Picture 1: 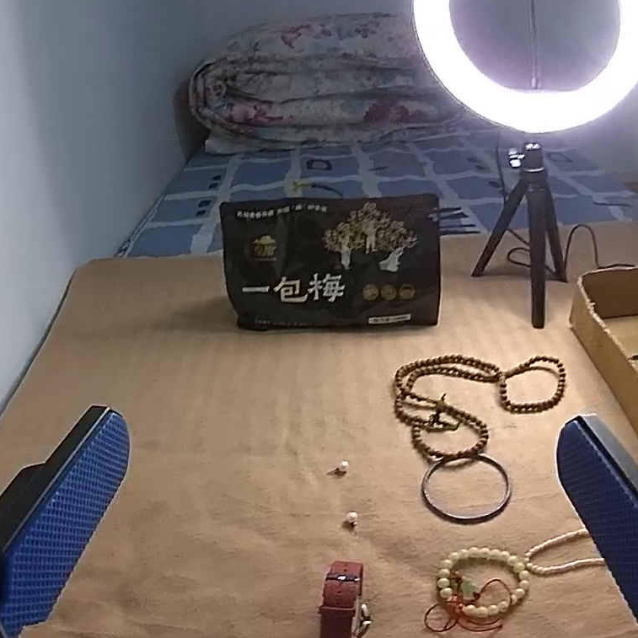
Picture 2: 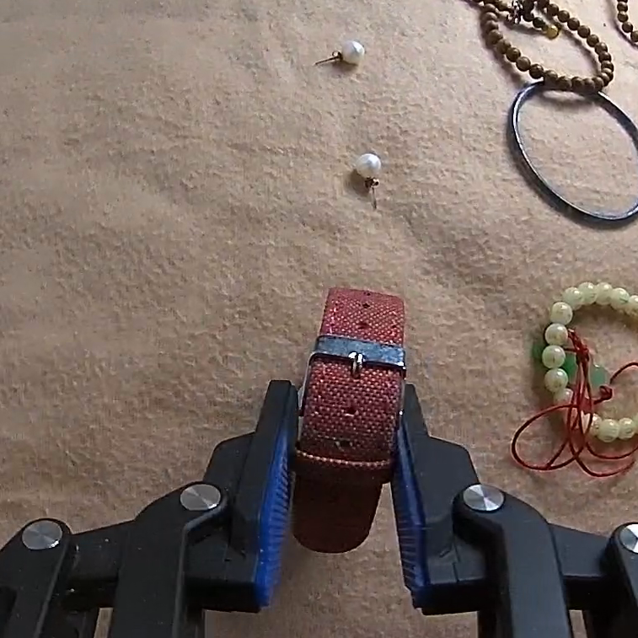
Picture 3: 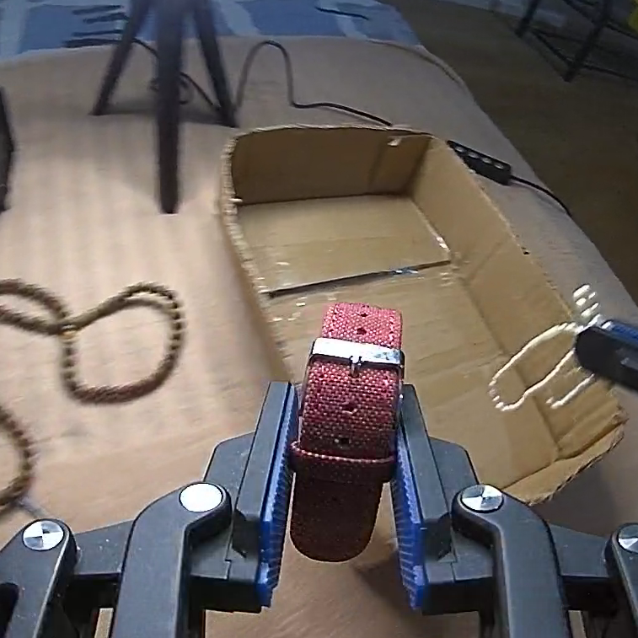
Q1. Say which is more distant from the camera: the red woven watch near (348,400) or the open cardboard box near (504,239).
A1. Looks like the open cardboard box.

